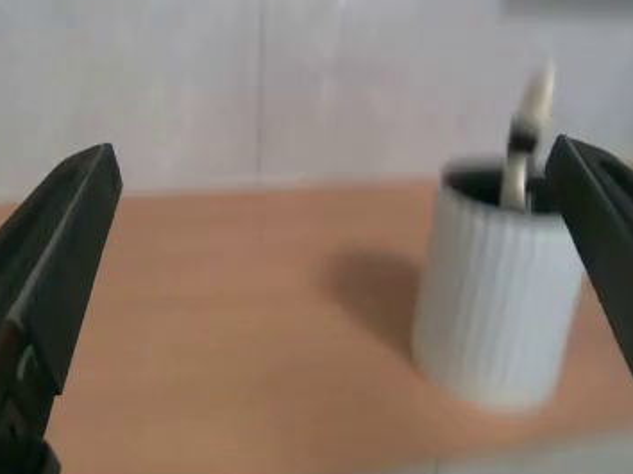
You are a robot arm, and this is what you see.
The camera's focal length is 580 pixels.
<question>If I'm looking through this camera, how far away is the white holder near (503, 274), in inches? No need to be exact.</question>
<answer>19 in</answer>
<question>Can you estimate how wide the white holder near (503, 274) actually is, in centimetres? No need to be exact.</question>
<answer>13 cm</answer>
